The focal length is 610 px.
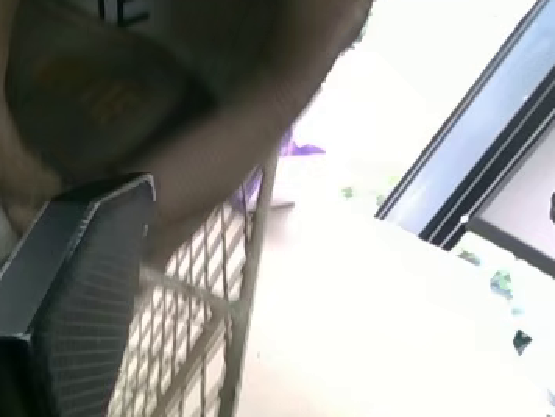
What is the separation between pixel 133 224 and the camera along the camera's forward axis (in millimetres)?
90

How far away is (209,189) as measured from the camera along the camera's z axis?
0.116 meters

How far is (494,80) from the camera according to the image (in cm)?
82.4

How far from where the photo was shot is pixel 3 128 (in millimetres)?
101

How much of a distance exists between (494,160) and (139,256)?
796 millimetres

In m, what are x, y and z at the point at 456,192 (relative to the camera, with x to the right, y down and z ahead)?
(0.247, -0.023, 0.845)

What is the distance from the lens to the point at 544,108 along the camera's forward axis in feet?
2.598

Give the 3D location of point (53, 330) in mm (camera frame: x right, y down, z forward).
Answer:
(-23, 12, 63)

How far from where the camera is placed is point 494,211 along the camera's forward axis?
33.52 inches

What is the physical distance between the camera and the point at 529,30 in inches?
31.40

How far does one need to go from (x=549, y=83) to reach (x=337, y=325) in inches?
19.57

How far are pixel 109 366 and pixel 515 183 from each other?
827 millimetres

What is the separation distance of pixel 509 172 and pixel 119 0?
784 mm

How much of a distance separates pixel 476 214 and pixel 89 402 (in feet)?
2.725

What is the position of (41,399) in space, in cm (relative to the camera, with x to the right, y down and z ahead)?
(-2.4, 1.9, 6.3)

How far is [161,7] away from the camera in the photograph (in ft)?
0.386

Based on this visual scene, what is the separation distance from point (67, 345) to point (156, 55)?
0.231 ft

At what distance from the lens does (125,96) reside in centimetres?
12.2
